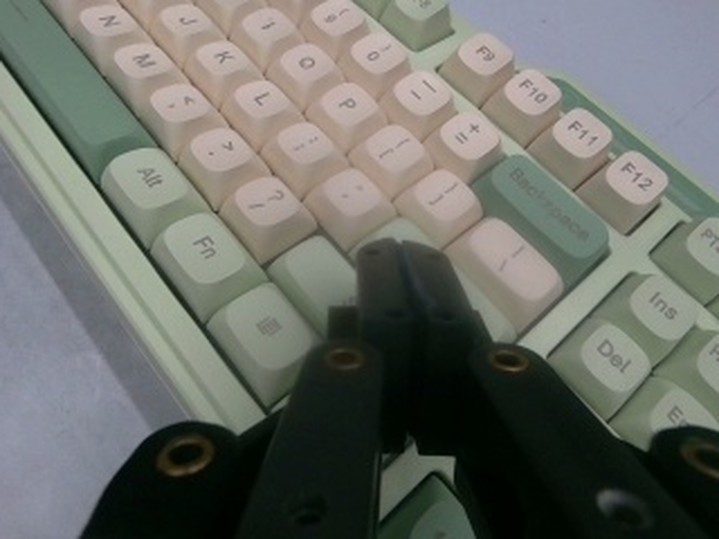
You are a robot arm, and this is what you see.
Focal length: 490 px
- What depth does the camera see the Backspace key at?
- Roughly 12.5 cm from the viewpoint.
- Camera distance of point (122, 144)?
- Roughly 11.9 cm from the viewpoint.
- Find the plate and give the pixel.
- I can't find the plate in this picture.
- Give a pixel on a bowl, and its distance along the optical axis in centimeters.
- I don't see the bowl anywhere in the frame.
